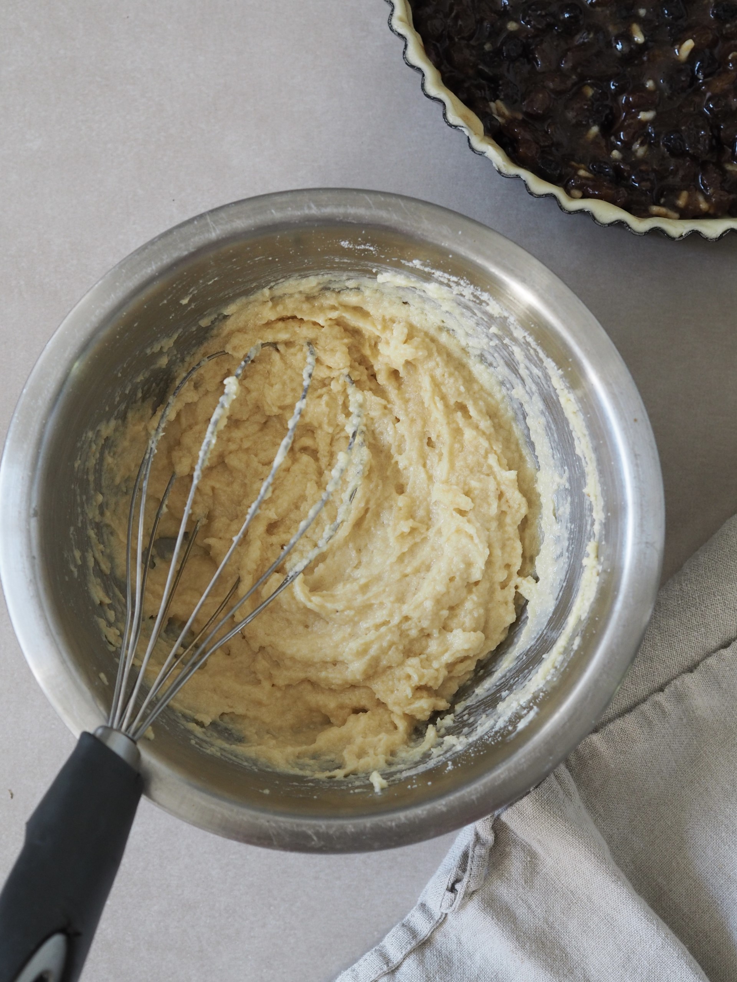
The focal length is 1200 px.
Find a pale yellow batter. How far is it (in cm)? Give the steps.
Position in the image: (389, 542)
Opposite edges: (342, 774), (346, 283)
Size in pixels = √((346 − 342)² + (774 − 283)²) = 491 px
Physical size ≈ 18.3 cm
Distance = focal length × physical size / size in pixels = 1200 × 18.3 / 491 = 44.7 cm
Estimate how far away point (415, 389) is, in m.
0.450
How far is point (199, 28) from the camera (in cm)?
48.8
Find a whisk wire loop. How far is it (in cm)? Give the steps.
Position in the image: (174, 574)
Opposite edges: (115, 728), (316, 356)
Size in pixels = √((316 − 115)² + (728 − 356)²) = 423 px
Physical size ≈ 14.4 cm
Distance = focal length × physical size / size in pixels = 1200 × 14.4 / 423 = 40.9 cm
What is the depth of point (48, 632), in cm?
38.6
